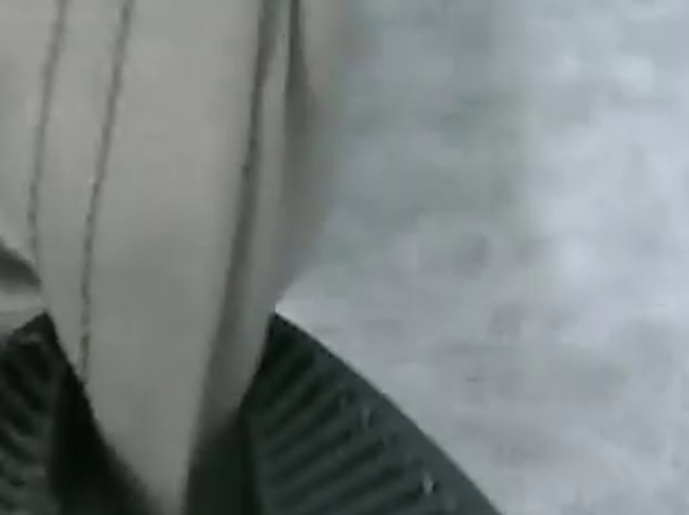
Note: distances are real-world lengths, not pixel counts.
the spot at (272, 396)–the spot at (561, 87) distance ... 95 millimetres
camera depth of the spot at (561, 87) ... 183 millimetres
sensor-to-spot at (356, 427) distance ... 108 millimetres
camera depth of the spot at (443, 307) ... 188 millimetres
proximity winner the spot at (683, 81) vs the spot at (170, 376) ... the spot at (170, 376)
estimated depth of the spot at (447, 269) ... 187 millimetres
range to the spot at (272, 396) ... 114 millimetres
